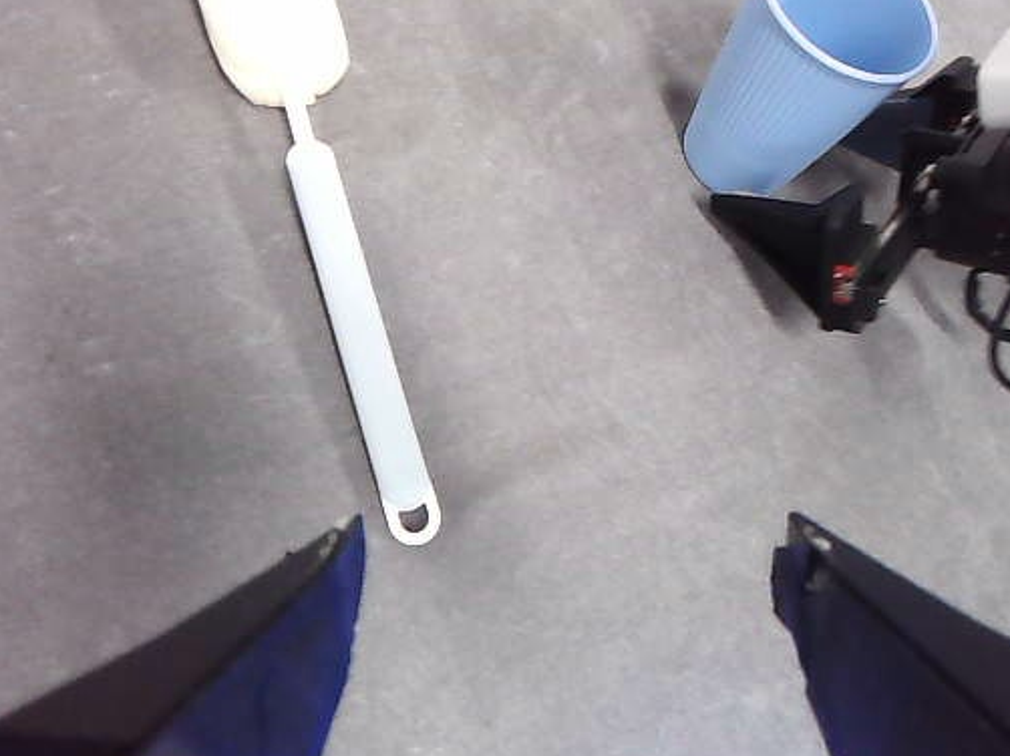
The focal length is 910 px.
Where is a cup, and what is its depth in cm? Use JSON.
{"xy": [833, 29], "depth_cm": 43.5}
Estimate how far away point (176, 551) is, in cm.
31.2
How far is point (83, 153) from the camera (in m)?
0.367
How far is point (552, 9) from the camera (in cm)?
48.7
